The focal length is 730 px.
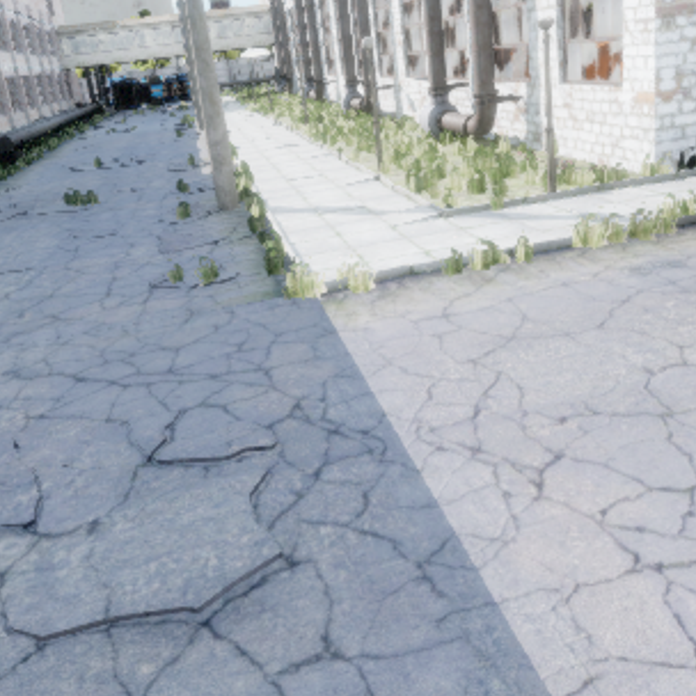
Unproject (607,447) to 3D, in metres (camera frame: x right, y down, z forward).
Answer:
(2.07, 0.76, 5.88)

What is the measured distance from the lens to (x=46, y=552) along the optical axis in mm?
5554

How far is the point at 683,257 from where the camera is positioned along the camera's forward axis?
389 inches

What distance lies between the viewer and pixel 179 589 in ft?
16.0

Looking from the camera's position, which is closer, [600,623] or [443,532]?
[600,623]

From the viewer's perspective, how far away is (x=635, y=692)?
152 inches

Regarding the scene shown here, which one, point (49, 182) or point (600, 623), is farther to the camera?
point (49, 182)

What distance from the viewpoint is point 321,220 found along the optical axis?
1467 cm

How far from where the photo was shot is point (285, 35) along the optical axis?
5528 cm

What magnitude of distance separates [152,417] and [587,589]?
4.40 metres

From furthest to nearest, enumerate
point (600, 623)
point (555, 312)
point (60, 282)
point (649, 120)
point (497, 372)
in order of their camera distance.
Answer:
point (649, 120), point (60, 282), point (555, 312), point (497, 372), point (600, 623)

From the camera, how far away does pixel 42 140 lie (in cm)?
4184

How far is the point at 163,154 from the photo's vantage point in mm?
29712

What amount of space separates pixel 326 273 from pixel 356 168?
1005 centimetres

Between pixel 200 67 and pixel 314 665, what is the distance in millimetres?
14229

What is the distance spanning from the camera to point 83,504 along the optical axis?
6062 mm

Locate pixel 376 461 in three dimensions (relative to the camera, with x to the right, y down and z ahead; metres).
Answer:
(0.24, 0.89, 6.13)

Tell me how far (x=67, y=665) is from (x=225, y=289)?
23.3ft

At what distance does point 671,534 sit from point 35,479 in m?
5.10

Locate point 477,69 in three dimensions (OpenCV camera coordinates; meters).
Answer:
(3.58, -7.73, 19.46)

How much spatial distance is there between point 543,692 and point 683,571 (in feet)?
4.20

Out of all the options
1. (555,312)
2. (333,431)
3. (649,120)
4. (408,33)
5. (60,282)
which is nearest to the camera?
(333,431)

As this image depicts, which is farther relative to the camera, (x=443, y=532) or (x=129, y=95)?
(x=129, y=95)
